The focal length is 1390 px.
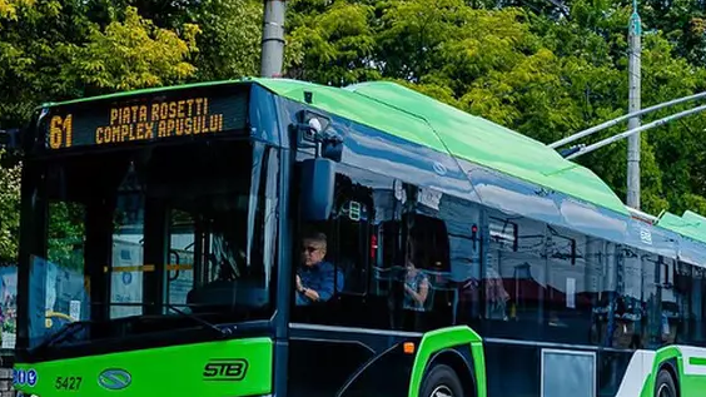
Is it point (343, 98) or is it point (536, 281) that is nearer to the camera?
point (343, 98)

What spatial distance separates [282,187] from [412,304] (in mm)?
2147

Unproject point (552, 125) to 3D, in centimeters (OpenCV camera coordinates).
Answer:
(433, -157, 3005)

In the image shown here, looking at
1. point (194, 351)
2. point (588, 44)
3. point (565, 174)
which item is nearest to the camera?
point (194, 351)

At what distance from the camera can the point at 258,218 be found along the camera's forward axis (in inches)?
414

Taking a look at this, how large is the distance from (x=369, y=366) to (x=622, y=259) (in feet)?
22.1

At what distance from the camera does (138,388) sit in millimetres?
10774

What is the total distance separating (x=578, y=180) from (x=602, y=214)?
0.52 meters

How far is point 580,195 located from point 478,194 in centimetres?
336

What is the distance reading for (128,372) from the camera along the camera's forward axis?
10847 mm

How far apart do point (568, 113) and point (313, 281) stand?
20270mm

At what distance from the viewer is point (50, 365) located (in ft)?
37.0

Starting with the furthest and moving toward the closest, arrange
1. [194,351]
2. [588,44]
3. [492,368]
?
[588,44]
[492,368]
[194,351]

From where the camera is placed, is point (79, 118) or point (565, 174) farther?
point (565, 174)

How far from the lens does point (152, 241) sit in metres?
10.9

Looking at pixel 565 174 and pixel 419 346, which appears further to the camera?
pixel 565 174

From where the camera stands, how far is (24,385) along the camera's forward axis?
448 inches

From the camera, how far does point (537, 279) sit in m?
14.6

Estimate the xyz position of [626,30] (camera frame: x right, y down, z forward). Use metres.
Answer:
(6.57, -4.03, 33.18)

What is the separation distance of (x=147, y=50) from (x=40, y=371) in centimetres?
971

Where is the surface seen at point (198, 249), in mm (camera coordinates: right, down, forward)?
(-1176, 391, 10658)

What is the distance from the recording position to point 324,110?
11.4m

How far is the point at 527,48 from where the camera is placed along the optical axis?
33.3 metres
